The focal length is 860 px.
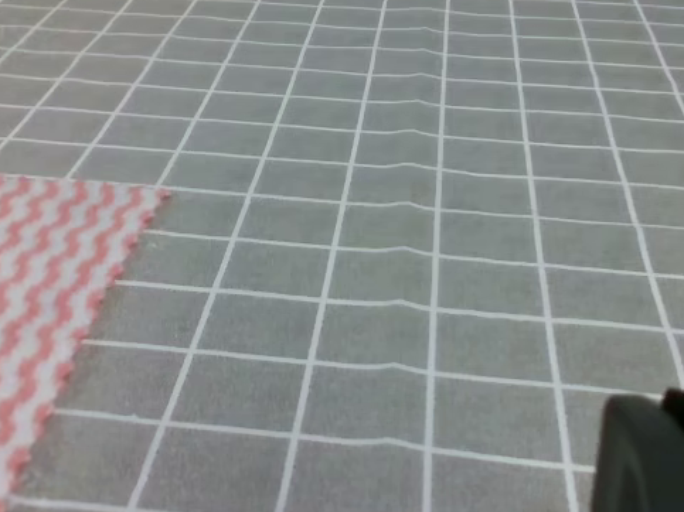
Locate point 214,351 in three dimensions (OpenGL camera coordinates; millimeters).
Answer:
(-50, -37, -334)

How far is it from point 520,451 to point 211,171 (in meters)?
0.23

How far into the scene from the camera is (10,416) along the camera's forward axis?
0.990 ft

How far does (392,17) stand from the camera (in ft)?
2.03

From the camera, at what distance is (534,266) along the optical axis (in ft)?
1.26

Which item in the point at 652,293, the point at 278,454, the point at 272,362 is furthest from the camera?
the point at 652,293

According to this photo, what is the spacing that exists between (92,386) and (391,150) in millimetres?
217

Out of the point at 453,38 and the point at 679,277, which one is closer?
the point at 679,277

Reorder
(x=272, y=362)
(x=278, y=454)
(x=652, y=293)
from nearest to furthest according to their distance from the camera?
1. (x=278, y=454)
2. (x=272, y=362)
3. (x=652, y=293)

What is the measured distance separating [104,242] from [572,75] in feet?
1.02

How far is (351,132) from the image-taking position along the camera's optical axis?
1.582ft

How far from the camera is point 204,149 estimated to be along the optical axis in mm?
465

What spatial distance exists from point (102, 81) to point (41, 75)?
0.04 metres

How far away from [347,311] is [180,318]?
0.225ft

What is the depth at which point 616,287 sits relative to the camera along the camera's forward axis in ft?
1.22

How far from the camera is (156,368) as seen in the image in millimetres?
326

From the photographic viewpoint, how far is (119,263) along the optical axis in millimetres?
379

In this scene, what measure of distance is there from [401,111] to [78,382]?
262 mm

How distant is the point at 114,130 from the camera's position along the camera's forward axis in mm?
481

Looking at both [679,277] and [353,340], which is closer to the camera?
[353,340]

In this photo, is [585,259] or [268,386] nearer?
[268,386]

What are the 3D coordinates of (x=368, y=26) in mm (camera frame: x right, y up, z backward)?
(19, 160, -606)

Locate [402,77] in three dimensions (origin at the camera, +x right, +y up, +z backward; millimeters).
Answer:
(38, 112, -541)
